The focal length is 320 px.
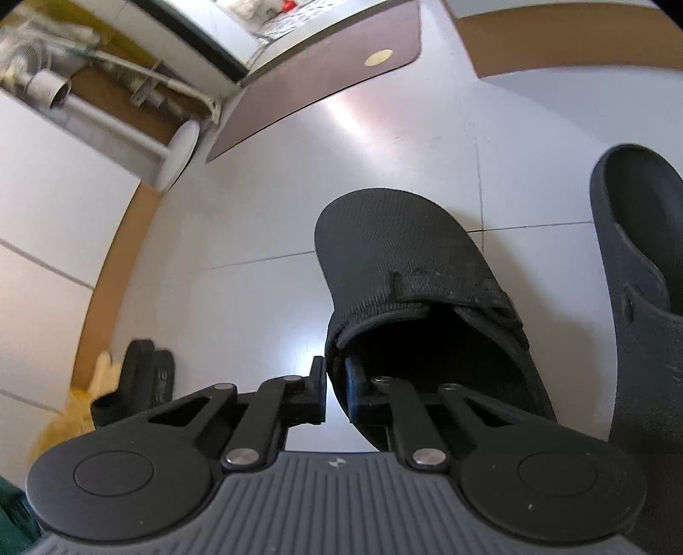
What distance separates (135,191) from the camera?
78.4 cm

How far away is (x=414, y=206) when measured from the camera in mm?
192

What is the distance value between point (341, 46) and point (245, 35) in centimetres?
62.1

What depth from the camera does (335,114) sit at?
0.443 m

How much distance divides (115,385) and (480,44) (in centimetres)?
83.7

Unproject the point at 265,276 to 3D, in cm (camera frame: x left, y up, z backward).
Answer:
(9.0, 1.4, -37.9)

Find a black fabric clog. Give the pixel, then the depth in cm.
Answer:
(410, 273), 14.4 cm

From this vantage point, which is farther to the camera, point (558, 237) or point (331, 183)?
point (331, 183)

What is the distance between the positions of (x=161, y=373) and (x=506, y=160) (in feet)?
1.712

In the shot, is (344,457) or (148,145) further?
(148,145)

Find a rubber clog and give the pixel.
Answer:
(640, 273)

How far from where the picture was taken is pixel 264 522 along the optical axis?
0.039 meters

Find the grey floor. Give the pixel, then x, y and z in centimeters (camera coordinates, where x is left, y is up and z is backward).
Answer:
[264, 205], at (11.0, 12.3, -44.8)

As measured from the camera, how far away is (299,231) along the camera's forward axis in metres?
0.374

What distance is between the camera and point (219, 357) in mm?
377

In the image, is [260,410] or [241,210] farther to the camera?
[241,210]

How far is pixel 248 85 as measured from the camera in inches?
33.65

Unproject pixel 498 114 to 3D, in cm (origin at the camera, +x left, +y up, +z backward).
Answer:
(-16.7, 18.3, -26.5)

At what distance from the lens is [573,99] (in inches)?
8.46
